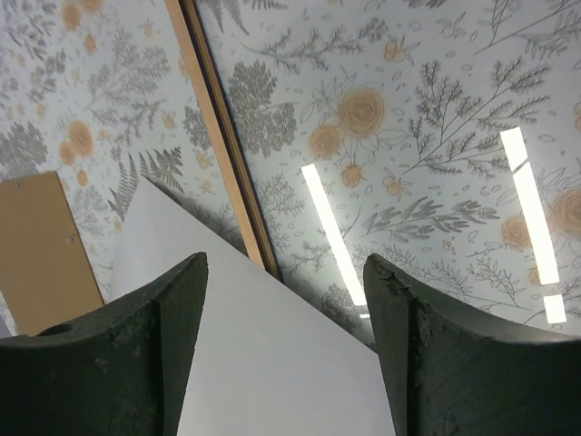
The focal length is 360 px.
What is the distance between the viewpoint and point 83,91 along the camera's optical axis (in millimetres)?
431

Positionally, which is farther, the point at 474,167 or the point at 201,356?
the point at 201,356

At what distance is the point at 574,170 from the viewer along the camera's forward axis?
0.827 feet

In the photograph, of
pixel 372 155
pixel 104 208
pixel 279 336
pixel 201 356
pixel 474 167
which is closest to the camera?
pixel 474 167

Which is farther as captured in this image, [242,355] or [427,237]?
[242,355]

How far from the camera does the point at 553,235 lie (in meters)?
0.270

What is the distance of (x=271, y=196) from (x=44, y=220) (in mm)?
409

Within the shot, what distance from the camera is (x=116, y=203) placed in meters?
0.469

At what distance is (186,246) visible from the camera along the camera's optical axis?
41.0 centimetres

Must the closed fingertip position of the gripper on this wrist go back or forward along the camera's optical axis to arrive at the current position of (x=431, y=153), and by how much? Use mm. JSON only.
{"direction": "forward", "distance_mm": 139}

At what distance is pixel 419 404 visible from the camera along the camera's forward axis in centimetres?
8.9

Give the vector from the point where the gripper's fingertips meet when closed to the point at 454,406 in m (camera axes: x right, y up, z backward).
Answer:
(0.036, -0.021, 0.077)

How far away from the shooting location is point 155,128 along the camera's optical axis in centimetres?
40.1

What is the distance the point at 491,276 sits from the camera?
29.8 centimetres

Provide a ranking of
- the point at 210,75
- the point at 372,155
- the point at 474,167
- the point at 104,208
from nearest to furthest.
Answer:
the point at 474,167
the point at 372,155
the point at 210,75
the point at 104,208

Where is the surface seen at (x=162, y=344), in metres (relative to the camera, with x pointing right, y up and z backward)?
(-0.034, -0.034, -0.096)

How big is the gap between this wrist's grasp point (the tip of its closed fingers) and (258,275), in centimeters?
23.4

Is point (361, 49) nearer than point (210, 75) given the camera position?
Yes

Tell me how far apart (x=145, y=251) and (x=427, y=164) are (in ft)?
1.119

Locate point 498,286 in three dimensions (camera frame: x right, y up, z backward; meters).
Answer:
(0.178, -0.057, -0.298)

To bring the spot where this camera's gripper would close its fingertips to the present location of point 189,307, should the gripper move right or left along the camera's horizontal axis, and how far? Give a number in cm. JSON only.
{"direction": "left", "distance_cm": 3.3}

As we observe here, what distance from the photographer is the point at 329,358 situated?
366 mm

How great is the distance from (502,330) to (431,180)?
0.799ft

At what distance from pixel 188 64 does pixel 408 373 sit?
0.330 metres

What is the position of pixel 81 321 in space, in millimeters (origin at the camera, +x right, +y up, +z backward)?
(-48, -24, -82)

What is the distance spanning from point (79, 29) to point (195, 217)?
0.251 metres

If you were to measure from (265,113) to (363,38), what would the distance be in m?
0.109
